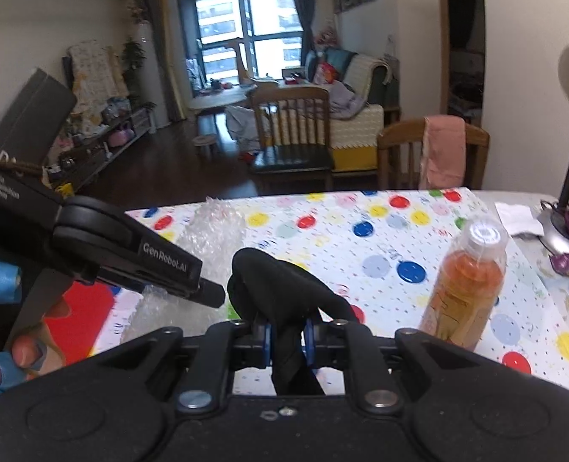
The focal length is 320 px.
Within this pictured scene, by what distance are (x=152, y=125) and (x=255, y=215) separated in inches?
167.65

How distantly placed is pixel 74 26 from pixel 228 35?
7.827 feet

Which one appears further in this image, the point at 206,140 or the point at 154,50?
the point at 154,50

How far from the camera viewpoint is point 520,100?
2.290 ft

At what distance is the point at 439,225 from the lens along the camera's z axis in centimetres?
52.1

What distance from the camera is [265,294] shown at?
0.435 ft

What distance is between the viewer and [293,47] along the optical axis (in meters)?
4.223

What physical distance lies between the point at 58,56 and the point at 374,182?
341.3 centimetres

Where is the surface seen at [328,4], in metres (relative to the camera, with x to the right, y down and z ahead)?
(0.597, -3.192, 3.581)

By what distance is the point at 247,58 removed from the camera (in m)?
4.289

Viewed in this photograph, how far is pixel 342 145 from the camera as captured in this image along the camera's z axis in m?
1.862

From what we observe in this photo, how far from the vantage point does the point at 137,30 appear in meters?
3.562

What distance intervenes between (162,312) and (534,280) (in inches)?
19.92

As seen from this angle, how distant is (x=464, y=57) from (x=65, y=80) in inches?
200.58

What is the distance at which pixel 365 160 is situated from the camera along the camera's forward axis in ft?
6.330

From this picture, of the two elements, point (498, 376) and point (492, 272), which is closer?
point (498, 376)

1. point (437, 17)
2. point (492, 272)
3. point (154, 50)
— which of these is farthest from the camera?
point (154, 50)

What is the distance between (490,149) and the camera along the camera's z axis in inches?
36.36

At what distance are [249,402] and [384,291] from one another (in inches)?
15.29

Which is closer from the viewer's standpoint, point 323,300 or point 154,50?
point 323,300

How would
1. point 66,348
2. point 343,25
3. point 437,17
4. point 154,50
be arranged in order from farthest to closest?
point 154,50, point 343,25, point 437,17, point 66,348

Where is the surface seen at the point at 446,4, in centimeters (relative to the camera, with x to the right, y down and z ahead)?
(101.0, -143.4, 141.3)

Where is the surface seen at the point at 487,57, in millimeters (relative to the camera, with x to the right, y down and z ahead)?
(698, -606, 803)
